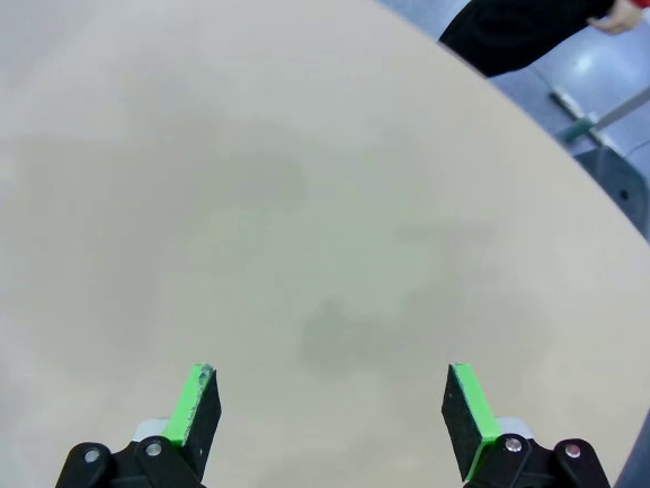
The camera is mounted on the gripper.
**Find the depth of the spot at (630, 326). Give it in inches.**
13.7

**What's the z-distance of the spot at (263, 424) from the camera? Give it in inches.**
11.2

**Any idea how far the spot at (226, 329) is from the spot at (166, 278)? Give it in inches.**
2.4

